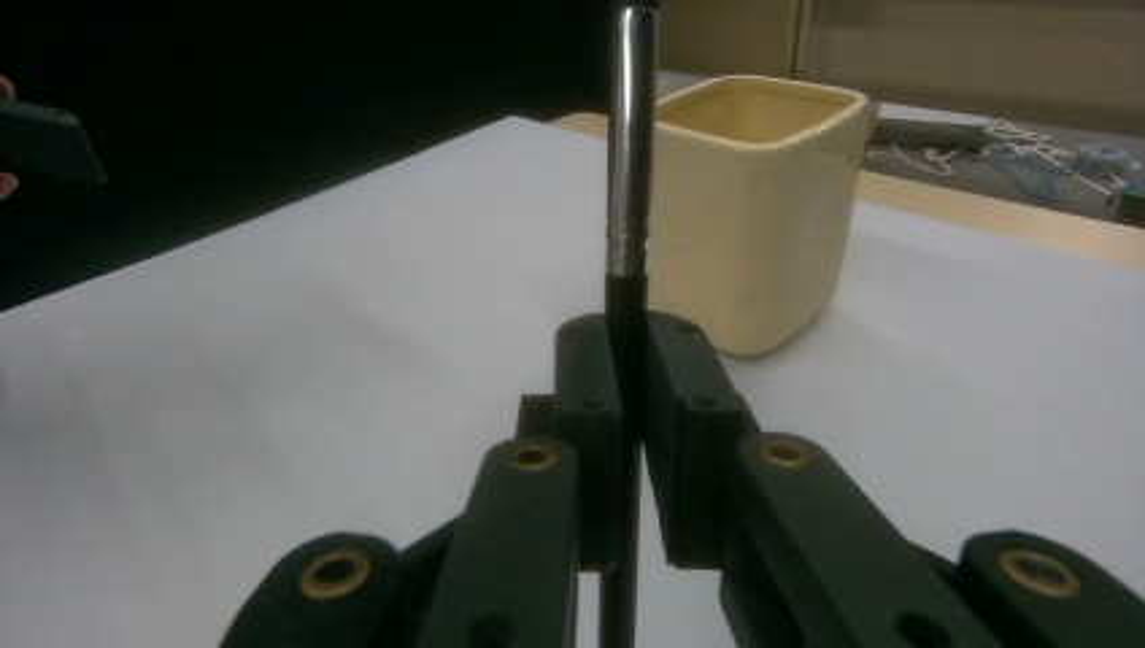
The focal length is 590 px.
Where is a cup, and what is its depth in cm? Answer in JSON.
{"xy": [765, 203], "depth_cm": 23.3}
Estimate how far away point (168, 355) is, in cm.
34.4
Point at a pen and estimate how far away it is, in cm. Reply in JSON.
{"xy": [627, 163], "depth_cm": 7.8}
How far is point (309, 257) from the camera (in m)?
0.42
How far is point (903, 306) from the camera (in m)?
0.31
